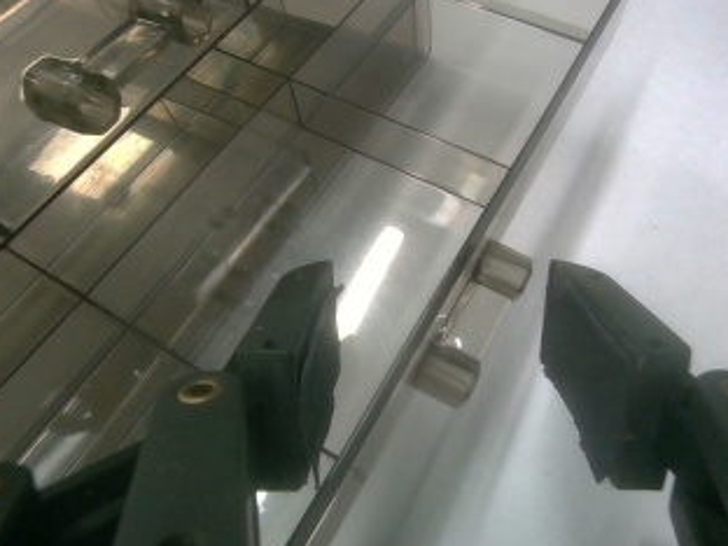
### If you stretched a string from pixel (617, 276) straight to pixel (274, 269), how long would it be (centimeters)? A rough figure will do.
11

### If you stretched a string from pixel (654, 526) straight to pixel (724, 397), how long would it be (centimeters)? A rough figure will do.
7

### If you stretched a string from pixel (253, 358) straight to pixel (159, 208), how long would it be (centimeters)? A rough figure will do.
6

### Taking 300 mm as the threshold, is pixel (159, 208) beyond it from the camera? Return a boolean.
False

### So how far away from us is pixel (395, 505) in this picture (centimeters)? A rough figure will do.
13

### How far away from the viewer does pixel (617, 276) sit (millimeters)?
149

